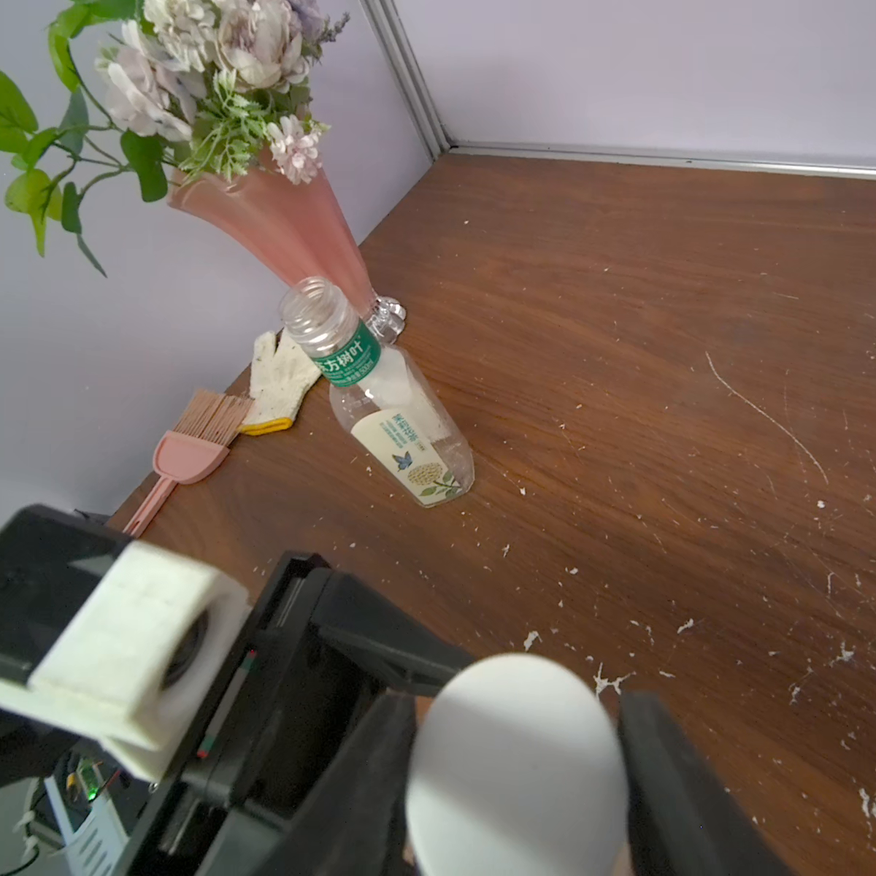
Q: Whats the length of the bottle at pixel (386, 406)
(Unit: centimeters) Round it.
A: around 20 centimeters
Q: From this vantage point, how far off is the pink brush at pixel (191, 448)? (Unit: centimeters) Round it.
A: Estimated at 59 centimeters.
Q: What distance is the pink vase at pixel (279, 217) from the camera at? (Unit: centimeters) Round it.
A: Approximately 43 centimeters.
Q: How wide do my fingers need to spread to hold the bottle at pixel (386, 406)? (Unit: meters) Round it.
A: I'd say 0.07 meters.
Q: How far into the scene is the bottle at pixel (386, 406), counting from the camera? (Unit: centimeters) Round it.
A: Roughly 34 centimeters.
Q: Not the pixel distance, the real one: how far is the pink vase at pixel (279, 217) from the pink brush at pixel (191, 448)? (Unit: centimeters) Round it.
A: approx 30 centimeters
